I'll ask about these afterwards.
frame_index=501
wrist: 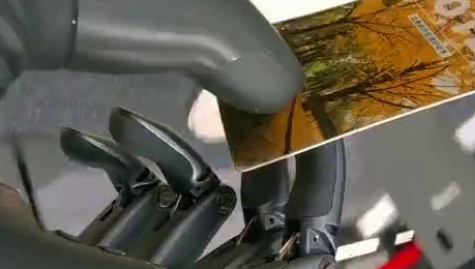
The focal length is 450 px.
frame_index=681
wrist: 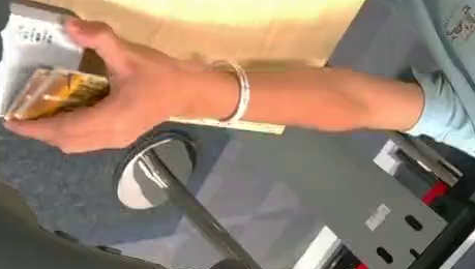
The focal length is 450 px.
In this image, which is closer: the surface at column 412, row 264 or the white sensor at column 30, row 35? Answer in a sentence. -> The nearer to the camera, of the surface at column 412, row 264 and the white sensor at column 30, row 35, is the white sensor at column 30, row 35.
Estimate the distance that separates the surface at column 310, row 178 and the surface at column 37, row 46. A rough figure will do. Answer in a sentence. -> From the surface at column 310, row 178 to the surface at column 37, row 46 it is 0.9 metres.
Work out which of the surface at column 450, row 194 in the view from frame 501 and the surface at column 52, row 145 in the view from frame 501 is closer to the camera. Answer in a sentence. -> Between the surface at column 450, row 194 in the view from frame 501 and the surface at column 52, row 145 in the view from frame 501, the one closer to the camera is the surface at column 450, row 194 in the view from frame 501.
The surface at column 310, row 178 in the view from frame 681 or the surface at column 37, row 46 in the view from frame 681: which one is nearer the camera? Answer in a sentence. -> Between the surface at column 310, row 178 in the view from frame 681 and the surface at column 37, row 46 in the view from frame 681, the one closer to the camera is the surface at column 37, row 46 in the view from frame 681.
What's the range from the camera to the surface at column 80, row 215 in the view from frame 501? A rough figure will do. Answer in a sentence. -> The surface at column 80, row 215 in the view from frame 501 lies at roughly 1.9 metres from the camera.
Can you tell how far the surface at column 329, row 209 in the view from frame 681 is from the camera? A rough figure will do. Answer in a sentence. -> The surface at column 329, row 209 in the view from frame 681 lies at roughly 1.1 metres from the camera.
